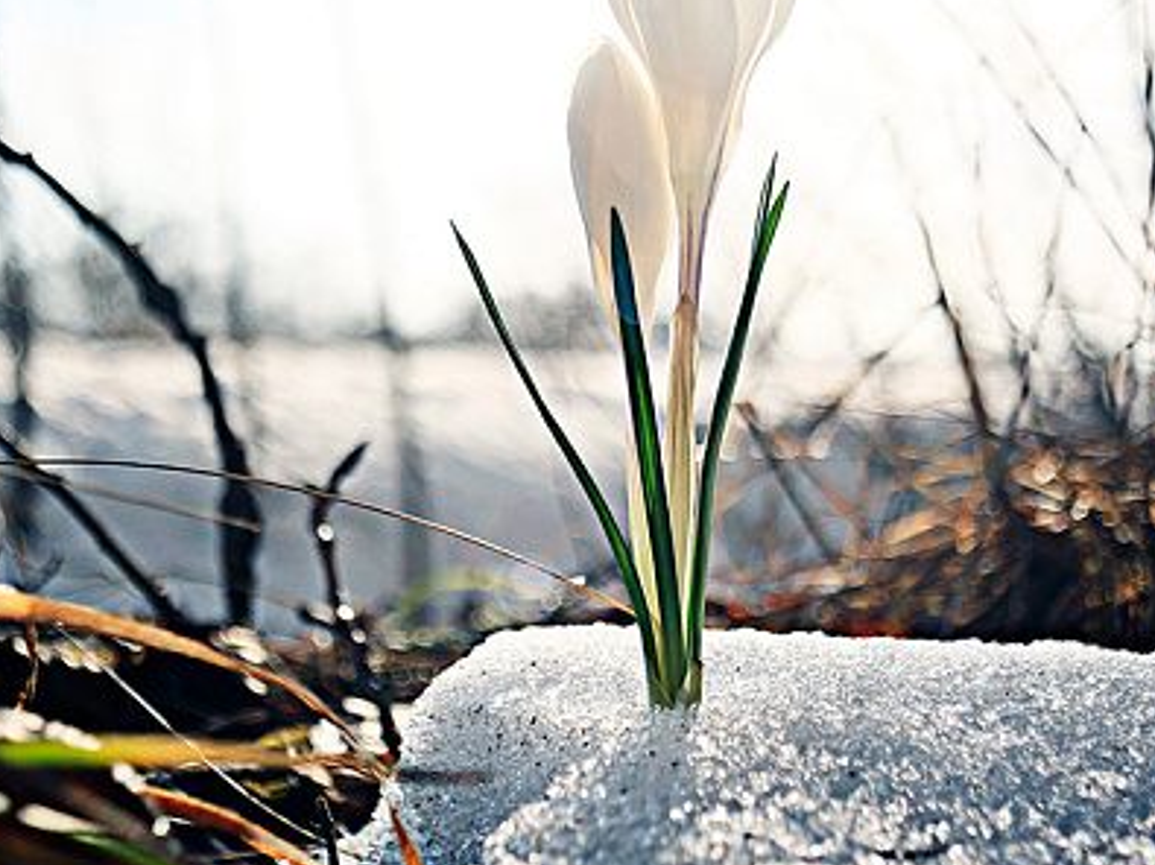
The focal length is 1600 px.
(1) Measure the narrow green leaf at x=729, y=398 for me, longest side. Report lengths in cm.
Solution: Around 6.7 cm long.
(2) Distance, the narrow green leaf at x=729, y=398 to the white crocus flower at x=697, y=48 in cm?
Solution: Around 4.4 cm, point to point.
